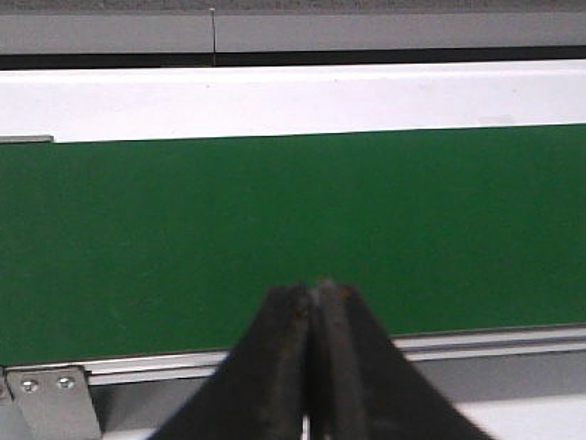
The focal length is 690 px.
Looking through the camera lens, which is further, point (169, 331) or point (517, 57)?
point (517, 57)

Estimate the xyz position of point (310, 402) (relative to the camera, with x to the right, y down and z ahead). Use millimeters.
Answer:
(3, 27, 104)

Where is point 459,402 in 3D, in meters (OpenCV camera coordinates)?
(0.093, 0.101, 0.394)

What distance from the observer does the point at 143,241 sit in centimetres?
37.1

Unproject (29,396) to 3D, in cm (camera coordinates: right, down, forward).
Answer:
(-12.2, 8.1, 33.2)

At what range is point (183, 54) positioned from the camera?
1.925ft

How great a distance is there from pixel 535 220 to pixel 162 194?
8.33 inches

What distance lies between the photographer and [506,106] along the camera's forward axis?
1.862 ft

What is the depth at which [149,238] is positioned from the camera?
1.221ft

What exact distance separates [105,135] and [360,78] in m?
0.216

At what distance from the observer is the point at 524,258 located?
372 mm

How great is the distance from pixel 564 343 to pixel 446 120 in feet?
0.802

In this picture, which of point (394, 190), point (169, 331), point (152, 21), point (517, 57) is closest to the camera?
point (169, 331)

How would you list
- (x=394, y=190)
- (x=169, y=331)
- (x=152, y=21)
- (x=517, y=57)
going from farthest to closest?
(x=517, y=57) → (x=152, y=21) → (x=394, y=190) → (x=169, y=331)

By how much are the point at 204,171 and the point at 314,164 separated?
0.216 ft

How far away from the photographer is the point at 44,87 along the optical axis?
22.01 inches

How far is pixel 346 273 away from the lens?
0.361 m

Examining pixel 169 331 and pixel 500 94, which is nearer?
pixel 169 331

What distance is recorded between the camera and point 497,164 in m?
0.420

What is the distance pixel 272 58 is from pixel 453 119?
16.5cm

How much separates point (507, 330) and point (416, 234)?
0.230 feet

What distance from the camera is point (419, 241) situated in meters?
0.377
